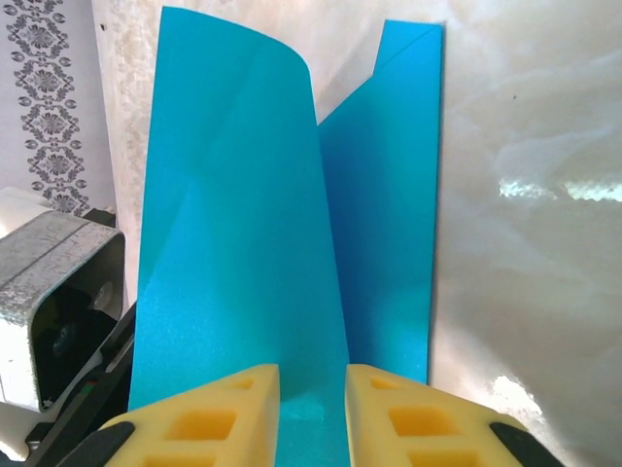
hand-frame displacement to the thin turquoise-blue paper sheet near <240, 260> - Left: 1.8 centimeters, then up: 2.6 centimeters, then forward: 1.5 centimeters.
